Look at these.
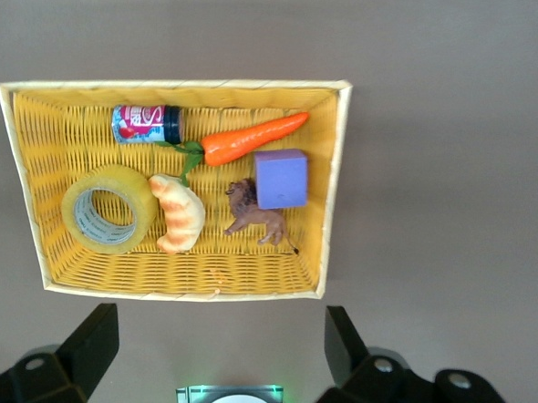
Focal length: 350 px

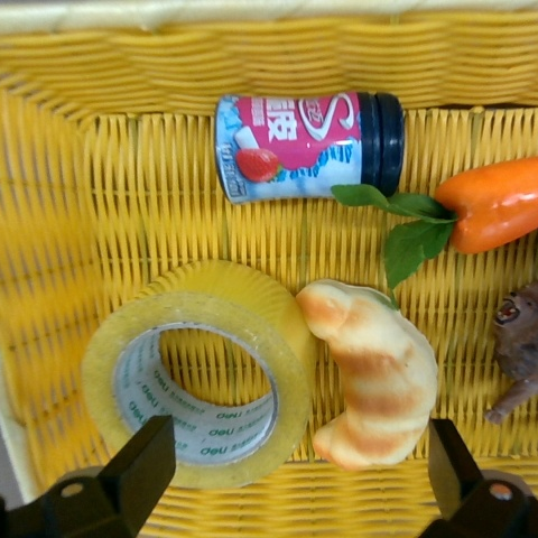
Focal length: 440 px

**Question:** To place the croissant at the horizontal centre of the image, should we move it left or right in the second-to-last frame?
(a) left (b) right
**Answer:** b

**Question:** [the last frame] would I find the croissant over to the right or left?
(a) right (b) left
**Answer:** a

